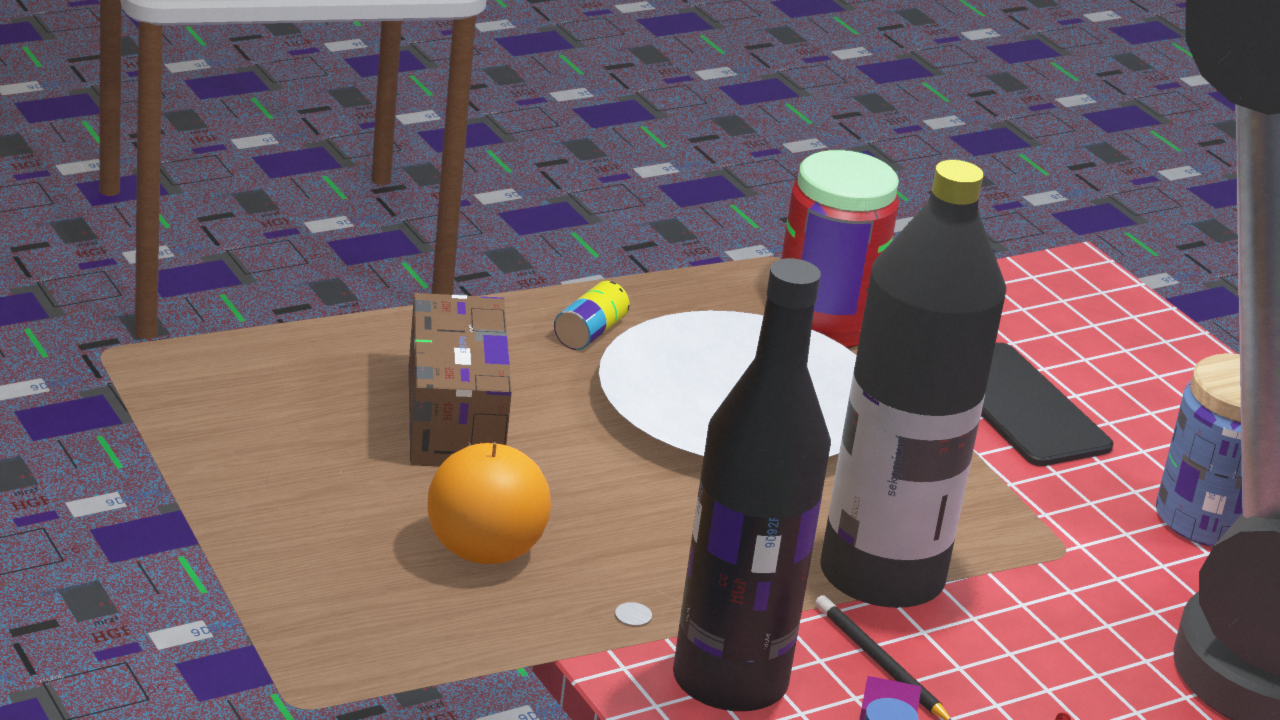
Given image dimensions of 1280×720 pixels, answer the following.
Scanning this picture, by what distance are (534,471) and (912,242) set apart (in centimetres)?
29.8

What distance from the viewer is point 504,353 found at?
6.251 feet

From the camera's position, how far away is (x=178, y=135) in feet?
12.540

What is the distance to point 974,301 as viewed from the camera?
1690 millimetres

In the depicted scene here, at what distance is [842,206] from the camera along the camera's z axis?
2024 millimetres

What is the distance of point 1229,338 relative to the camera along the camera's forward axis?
11.969 feet

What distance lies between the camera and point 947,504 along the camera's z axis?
1774mm

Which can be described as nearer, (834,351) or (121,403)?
(834,351)

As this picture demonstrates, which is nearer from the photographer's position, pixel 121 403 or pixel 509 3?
pixel 121 403

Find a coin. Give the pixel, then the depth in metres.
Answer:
(633,614), 1.764 metres

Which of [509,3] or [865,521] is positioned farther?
[509,3]

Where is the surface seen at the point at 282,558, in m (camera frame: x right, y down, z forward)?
(-0.239, 0.133, 1.778)

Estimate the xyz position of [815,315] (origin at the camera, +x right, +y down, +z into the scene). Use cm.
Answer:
(13.7, -3.5, 207.1)

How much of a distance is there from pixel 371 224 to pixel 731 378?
1.698 metres

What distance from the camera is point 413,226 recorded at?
3667 mm

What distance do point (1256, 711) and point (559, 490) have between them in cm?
50.2

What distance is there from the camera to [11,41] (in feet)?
13.204

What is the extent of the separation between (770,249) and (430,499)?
6.524 ft
